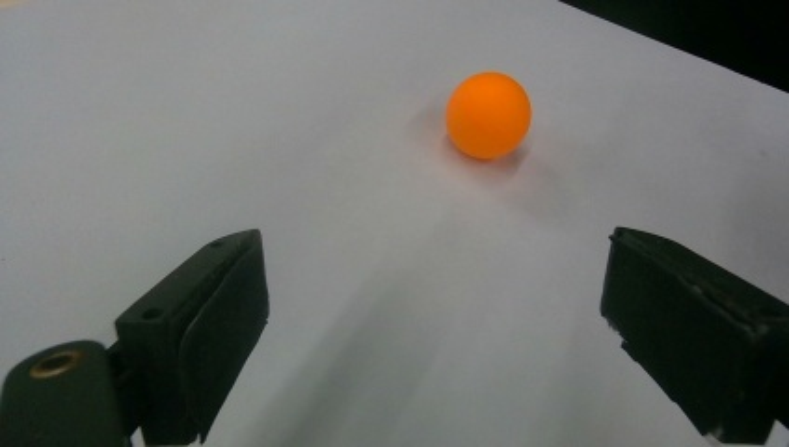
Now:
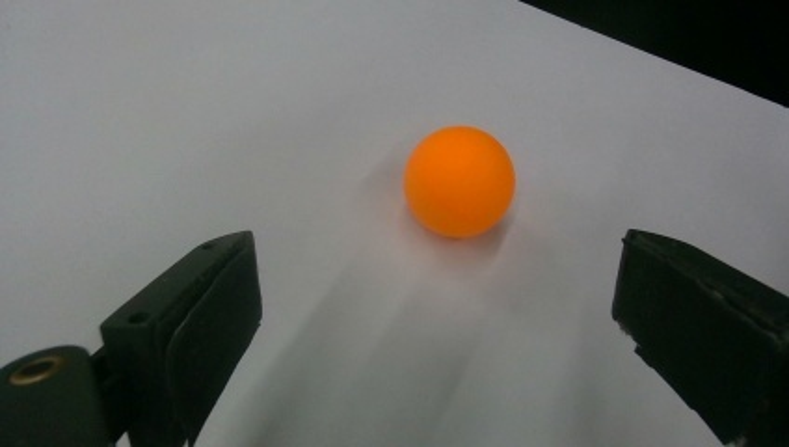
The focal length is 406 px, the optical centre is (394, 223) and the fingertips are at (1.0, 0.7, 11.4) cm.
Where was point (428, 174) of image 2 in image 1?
[466, 106]
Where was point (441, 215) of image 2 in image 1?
[474, 140]
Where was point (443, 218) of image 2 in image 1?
[475, 143]
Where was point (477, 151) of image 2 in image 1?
[503, 91]
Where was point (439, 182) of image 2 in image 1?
[474, 111]
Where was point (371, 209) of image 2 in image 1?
[417, 140]
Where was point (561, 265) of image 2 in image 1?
[565, 187]
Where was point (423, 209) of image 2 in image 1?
[460, 136]
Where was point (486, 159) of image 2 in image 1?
[510, 97]
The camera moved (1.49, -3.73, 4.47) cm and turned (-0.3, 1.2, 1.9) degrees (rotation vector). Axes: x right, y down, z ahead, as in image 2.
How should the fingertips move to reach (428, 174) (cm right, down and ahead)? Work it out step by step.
Match in image 1: (466, 106)
Lens distortion: small
Without the rotation = (466, 106) rotated by (0.3, -1.2, -1.9) degrees = (453, 102)
Disparity in y = 102 − 174 = -72 px
Pixels from centre = 102 − 223 = -121 px
Depth = (focal length × move down − pixels from centre × move ahead) / disparity = (406 × (-3.73) − (-121) × 4.47) / (-72) = (-1514.38 − (-540.87)) / (-72) = -973.51 / (-72) = 13.5 cm
Right of the camera = (x − centre x) × depth / focal length = (428 − 394) × 13.5 / 406 = 1.1 cm
Down from the camera = (y − centre y) × depth / focal length = (174 − 223) × 13.5 / 406 = -1.6 cm
Offset = (right, down, depth) − fingertips = (1.1, -1.6, 13.5) − (1.0, 0.7, 11.4) = (0.1, -2.3, 2.1) cm
Between the fingers? no
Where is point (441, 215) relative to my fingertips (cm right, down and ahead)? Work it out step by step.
Match in image 1: (474, 140)
Lens distortion: small
Without the rotation = (474, 140) rotated by (0.3, -1.2, -1.9) degrees = (462, 136)
Disparity in y = 136 − 215 = -79 px
Pixels from centre = 136 − 223 = -87 px
Depth = (focal length × move down − pixels from centre × move ahead) / disparity = (406 × (-3.73) − (-87) × 4.47) / (-79) = (-1514.38 − (-388.89)) / (-79) = -1125.49 / (-79) = 14.2 cm
Right of the camera = (x − centre x) × depth / focal length = (441 − 394) × 14.2 / 406 = 1.6 cm
Down from the camera = (y − centre y) × depth / focal length = (215 − 223) × 14.2 / 406 = -0.3 cm
Offset = (right, down, depth) − fingertips = (1.6, -0.3, 14.2) − (1.0, 0.7, 11.4) = (0.6, -1.0, 2.8) cm
Between the fingers? no
